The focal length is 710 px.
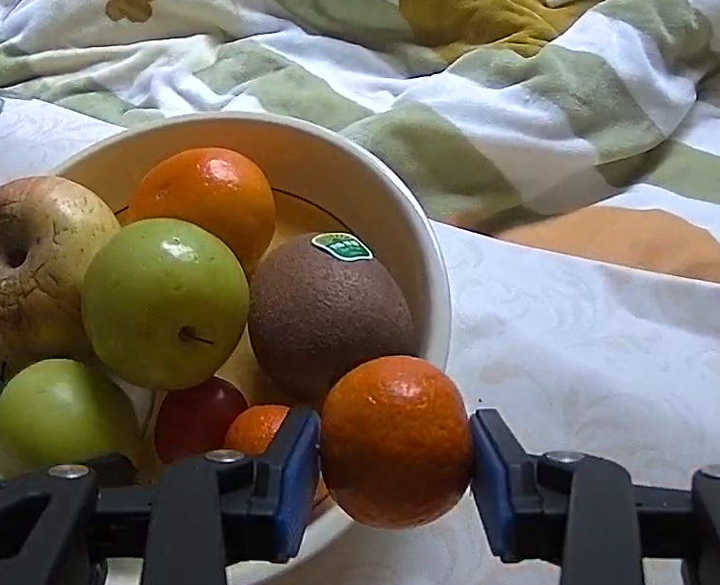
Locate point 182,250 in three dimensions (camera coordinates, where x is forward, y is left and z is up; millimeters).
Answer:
(204, 52, 12)

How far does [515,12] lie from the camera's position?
1.873 ft

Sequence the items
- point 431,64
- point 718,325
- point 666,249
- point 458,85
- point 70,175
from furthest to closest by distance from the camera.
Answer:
point 431,64 > point 458,85 > point 666,249 > point 70,175 > point 718,325

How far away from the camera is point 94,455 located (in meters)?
0.200

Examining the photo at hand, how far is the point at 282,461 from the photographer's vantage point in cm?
11.1

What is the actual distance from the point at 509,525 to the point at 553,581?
0.423ft

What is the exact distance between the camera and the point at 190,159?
0.829 feet

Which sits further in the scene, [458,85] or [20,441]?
[458,85]

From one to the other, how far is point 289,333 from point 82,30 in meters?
0.602

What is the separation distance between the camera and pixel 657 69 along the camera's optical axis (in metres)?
0.524

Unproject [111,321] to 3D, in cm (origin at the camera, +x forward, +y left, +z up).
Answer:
(20.6, 7.4, -0.9)

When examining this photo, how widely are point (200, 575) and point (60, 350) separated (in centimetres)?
17.8

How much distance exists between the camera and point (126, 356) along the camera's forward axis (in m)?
0.208

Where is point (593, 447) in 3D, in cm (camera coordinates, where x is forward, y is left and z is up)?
(22.7, -7.7, -5.2)

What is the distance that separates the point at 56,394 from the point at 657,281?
22.5 centimetres

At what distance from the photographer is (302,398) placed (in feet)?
0.731

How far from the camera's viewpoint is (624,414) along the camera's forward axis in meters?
0.231

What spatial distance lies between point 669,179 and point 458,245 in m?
0.293

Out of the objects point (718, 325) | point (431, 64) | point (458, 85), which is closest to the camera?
point (718, 325)

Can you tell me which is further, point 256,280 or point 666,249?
point 666,249

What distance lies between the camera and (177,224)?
0.693 ft

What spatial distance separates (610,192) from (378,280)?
13.01 inches

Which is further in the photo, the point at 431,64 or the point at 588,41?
the point at 431,64
